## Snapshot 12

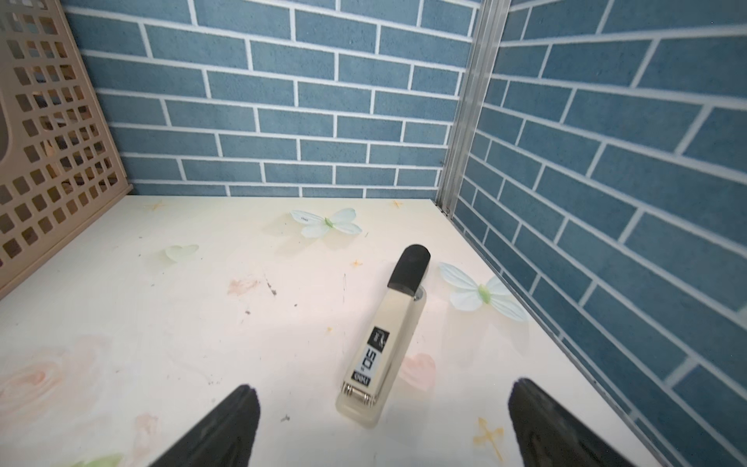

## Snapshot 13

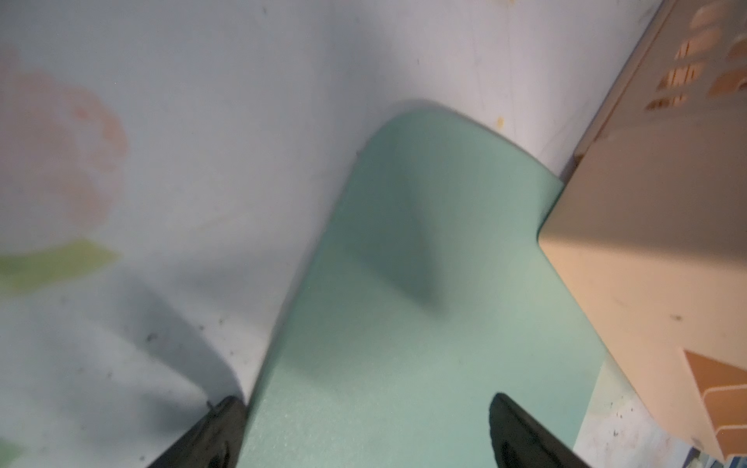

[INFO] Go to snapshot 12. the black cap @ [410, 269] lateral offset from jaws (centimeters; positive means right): +3
